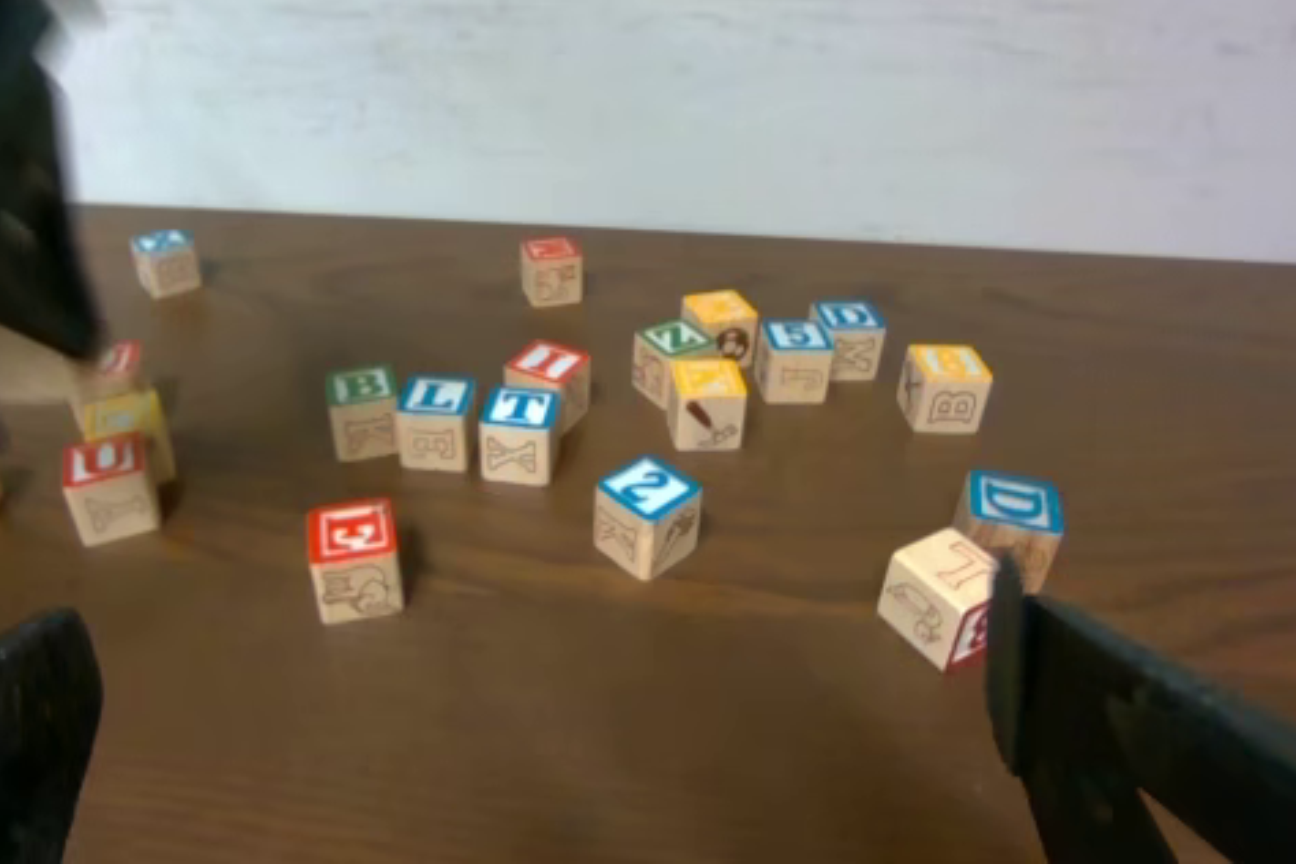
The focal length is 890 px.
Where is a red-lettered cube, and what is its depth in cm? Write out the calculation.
Location: (110, 485)
Edges: (99, 442), (119, 536)
Size in the image = √((119 − 99)² + (536 − 442)²) = 96 px
Physical size ≈ 3.8 cm
Depth = focal length × physical size ÷ size in the image = 890 × 3.8 ÷ 96 = 35.2 cm
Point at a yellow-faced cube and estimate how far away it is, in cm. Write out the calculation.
Location: (941, 386)
Edges: (944, 345), (944, 433)
Size in the image = 433 − 345 = 88 px
Physical size ≈ 4.1 cm
Depth = focal length × physical size ÷ size in the image = 890 × 4.1 ÷ 88 = 41.5 cm
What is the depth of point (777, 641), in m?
0.308
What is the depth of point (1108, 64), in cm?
52.5
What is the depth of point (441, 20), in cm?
56.9
